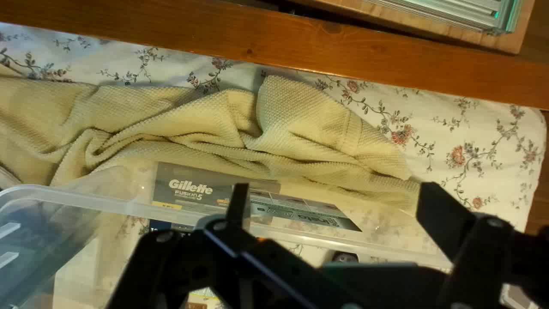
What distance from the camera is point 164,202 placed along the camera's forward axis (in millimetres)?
513

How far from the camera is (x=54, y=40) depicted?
1.534ft

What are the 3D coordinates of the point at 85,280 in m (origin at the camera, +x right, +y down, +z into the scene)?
(-0.244, 0.158, 0.401)

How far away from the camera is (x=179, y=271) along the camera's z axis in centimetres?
10.9

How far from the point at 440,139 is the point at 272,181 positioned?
0.320 meters

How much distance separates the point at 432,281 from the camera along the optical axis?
9.0 cm

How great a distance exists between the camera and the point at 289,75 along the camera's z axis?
1.697 ft

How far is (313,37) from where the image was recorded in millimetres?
486

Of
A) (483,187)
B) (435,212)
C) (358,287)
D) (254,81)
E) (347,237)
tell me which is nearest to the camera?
(358,287)

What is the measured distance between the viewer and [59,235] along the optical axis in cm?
35.4

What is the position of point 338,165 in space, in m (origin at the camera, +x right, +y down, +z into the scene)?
(0.100, 0.015, 0.510)

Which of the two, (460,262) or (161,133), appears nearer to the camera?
(460,262)

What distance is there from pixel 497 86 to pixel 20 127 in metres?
0.766

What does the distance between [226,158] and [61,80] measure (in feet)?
0.891

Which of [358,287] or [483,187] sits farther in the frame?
[483,187]

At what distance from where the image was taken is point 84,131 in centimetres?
45.2

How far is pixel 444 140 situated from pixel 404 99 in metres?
0.112

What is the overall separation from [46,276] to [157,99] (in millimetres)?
261

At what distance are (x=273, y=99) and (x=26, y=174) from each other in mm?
382

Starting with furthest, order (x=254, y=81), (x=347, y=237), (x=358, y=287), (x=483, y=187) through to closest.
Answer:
(x=483, y=187) > (x=254, y=81) > (x=347, y=237) > (x=358, y=287)

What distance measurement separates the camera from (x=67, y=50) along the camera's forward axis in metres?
0.472

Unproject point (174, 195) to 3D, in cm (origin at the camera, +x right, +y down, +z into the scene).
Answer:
(-16.7, 6.3, 51.2)

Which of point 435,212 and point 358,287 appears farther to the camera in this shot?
point 435,212
